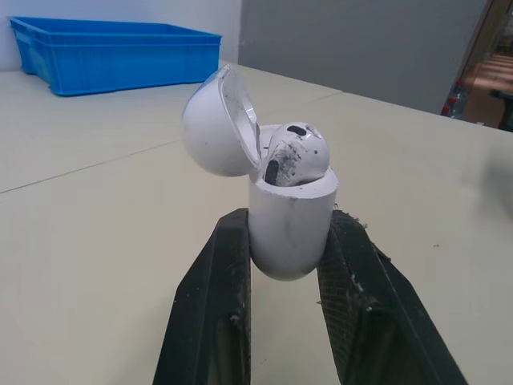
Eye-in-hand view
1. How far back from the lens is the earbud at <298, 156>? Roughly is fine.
about 7 centimetres
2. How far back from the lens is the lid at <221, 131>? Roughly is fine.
about 6 centimetres
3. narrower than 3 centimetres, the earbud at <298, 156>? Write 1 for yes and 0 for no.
1
